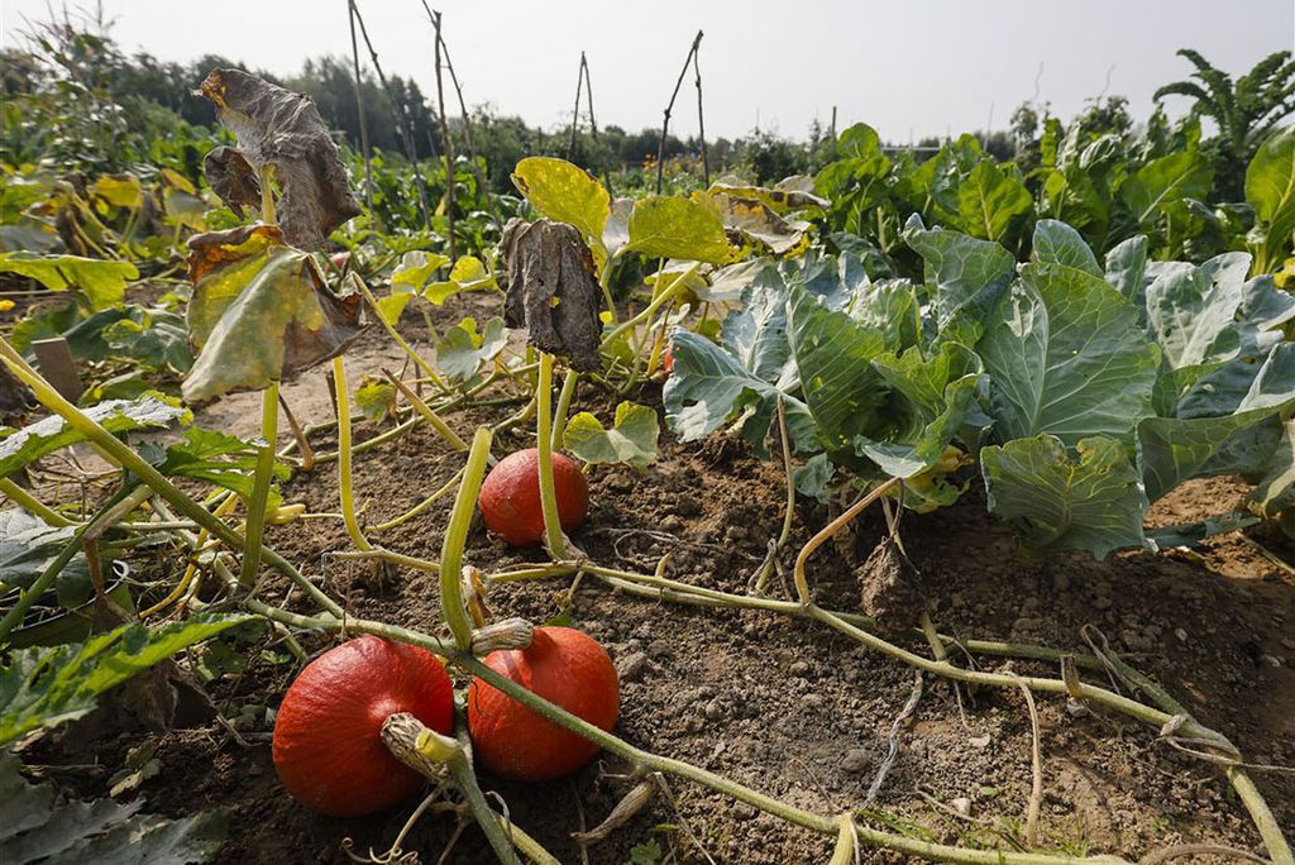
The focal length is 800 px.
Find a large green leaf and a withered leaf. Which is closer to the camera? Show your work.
Large green leaf: at (1067, 359), depth ≈ 112.2 cm
Withered leaf: at (287, 152), depth ≈ 99.2 cm
Depths: 99.2 < 112.2
Closer: withered leaf
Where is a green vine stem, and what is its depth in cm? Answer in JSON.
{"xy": [459, 540], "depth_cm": 81.2}
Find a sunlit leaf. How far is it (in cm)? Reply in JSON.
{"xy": [1066, 493], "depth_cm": 106.2}
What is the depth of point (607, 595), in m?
1.250
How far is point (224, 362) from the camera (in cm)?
81.0
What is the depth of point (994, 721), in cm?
103.5
